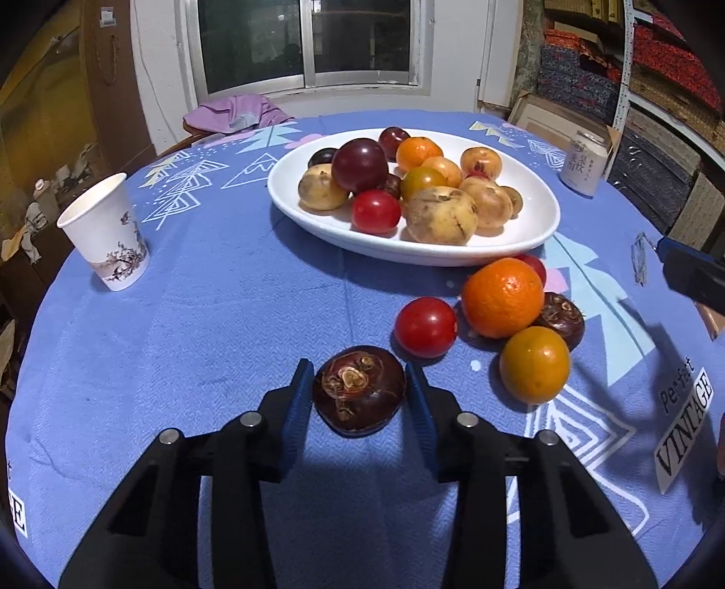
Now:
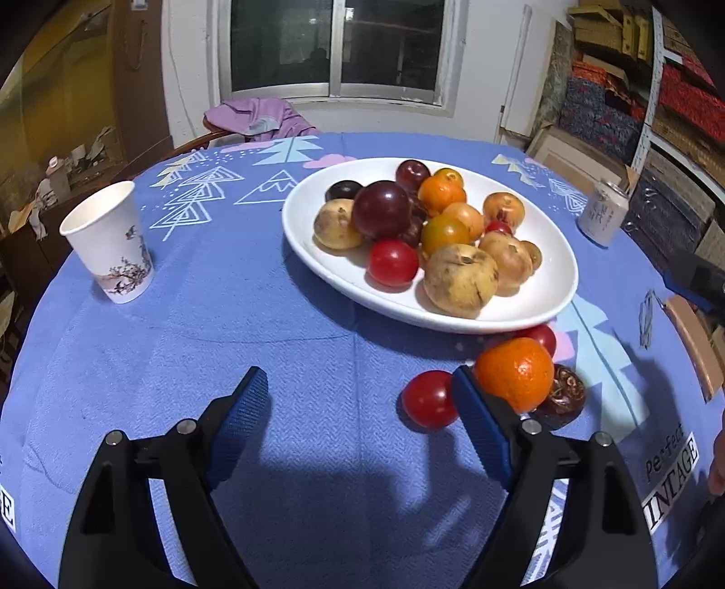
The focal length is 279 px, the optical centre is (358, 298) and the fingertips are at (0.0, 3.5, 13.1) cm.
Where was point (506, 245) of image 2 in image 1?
[483, 187]
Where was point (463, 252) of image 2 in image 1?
[440, 192]
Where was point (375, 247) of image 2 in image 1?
[357, 199]
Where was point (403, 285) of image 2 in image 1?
[387, 231]
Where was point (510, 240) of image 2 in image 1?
[487, 183]
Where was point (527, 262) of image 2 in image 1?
[507, 200]
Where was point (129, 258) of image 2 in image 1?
[125, 243]
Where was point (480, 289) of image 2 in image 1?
[460, 221]
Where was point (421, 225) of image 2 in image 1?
[400, 179]
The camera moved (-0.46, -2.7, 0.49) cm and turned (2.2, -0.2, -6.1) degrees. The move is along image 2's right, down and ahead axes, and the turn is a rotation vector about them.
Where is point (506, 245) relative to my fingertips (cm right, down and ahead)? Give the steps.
In image 1: (483, 187)
Lens distortion: too large to triangulate
Estimated depth ≈ 17.7 cm
Right of the camera ≈ 10.6 cm
Down from the camera ≈ -3.8 cm
From the fingertips = (right, down, depth) - fingertips = (10.6, -3.8, 17.7) - (0.0, 3.5, 13.1) = (10.6, -7.3, 4.6) cm
Between the fingers? no
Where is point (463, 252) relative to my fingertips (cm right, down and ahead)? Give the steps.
In image 1: (440, 192)
Lens distortion: too large to triangulate
Estimated depth ≈ 15.8 cm
Right of the camera ≈ 6.4 cm
Down from the camera ≈ -2.8 cm
From the fingertips = (right, down, depth) - fingertips = (6.4, -2.8, 15.8) - (0.0, 3.5, 13.1) = (6.4, -6.3, 2.7) cm
Between the fingers? no
